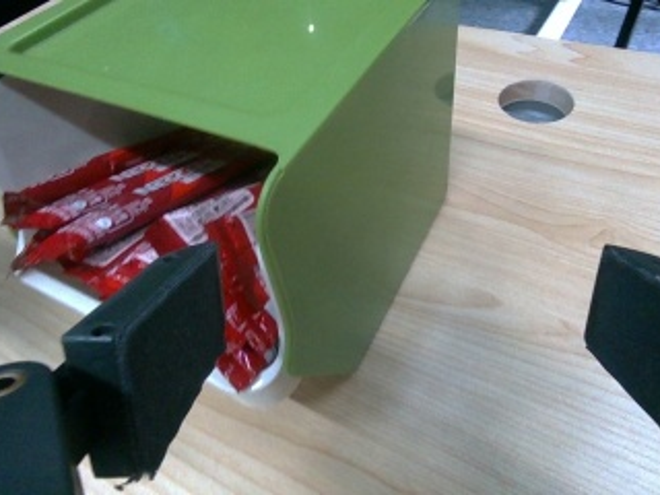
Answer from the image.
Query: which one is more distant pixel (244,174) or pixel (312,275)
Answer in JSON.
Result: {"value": "pixel (244,174)"}
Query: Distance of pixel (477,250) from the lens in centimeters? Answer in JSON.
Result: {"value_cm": 23.4}
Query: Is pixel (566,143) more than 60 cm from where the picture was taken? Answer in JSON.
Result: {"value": false}
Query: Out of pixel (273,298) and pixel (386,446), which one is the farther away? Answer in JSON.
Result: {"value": "pixel (386,446)"}
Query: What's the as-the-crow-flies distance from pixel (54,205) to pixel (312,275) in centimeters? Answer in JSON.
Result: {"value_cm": 11.0}
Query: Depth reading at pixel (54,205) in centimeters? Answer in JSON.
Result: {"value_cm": 17.4}
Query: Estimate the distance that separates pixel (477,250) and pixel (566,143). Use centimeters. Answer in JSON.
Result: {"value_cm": 10.6}
